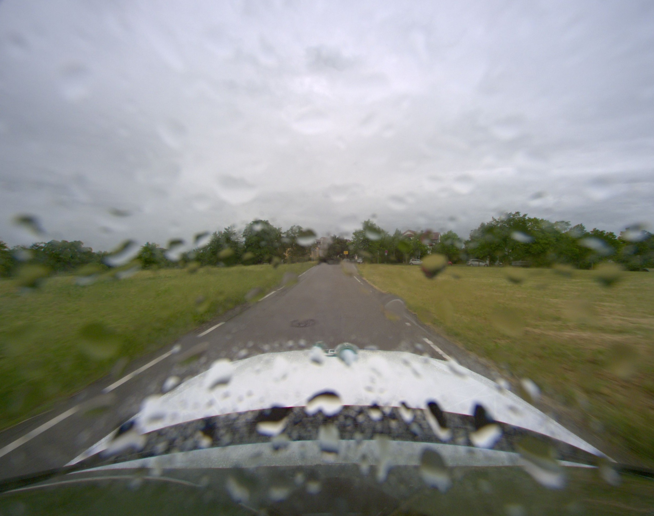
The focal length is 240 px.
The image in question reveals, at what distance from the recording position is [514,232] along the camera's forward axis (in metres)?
45.6

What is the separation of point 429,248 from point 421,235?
420 centimetres

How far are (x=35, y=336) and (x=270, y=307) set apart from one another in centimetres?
492

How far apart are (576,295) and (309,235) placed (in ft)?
175

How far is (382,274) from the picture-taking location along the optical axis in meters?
19.9

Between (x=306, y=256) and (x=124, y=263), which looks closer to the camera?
(x=124, y=263)

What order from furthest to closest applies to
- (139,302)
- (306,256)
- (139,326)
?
(306,256)
(139,302)
(139,326)

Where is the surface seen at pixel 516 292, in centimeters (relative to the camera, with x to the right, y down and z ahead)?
(743, 142, 985)

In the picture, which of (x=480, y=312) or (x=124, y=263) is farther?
(x=124, y=263)

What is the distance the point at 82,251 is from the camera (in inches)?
1851

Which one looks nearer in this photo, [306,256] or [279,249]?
[279,249]

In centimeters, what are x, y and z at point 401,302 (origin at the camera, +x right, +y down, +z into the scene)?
(235, 153, 823)

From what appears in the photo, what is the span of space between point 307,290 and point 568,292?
1085 centimetres

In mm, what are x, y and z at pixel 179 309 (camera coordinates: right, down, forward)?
(-3697, 1269, 5961)

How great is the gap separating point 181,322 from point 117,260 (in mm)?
65360

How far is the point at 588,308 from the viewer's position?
22.0 ft

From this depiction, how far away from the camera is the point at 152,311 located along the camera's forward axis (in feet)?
19.2

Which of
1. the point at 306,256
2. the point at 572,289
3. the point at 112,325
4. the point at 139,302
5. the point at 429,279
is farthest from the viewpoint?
the point at 306,256

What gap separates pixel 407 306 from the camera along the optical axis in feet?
24.7

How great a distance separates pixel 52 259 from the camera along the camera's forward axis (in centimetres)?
4440

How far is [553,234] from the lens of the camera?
42.5 meters

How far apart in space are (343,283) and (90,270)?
2127 inches

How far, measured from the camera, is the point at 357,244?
5353cm
